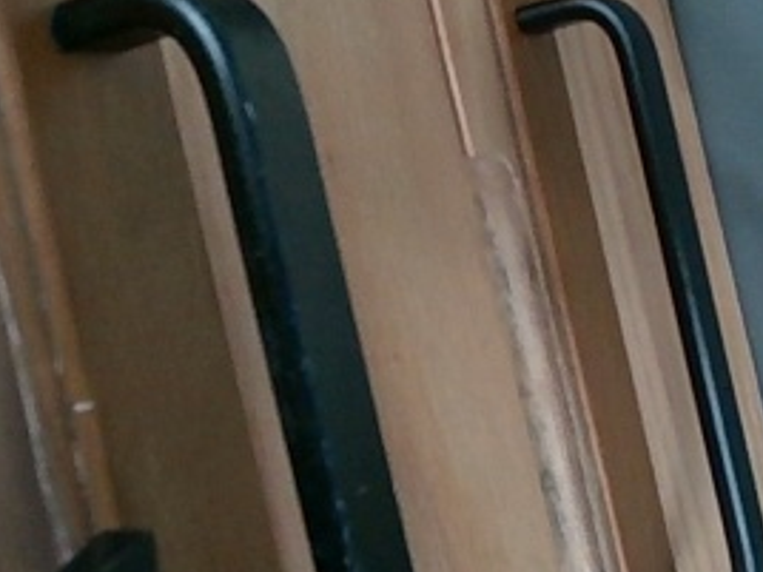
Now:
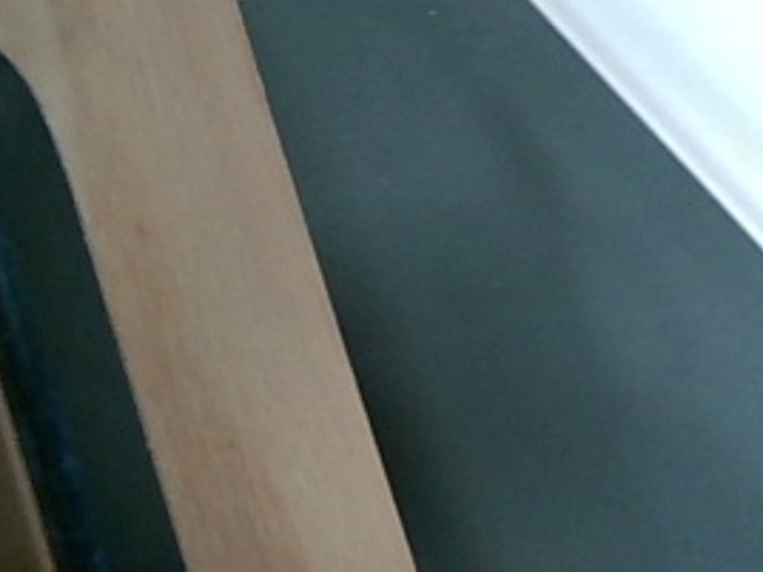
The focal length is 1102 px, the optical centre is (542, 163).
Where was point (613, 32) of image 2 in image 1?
out of view
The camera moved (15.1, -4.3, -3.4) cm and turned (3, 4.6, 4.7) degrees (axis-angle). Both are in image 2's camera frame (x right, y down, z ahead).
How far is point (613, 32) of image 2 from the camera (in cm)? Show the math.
Match in image 1: out of view, so can't triangulate
Estimated depth ≈ 37.1 cm
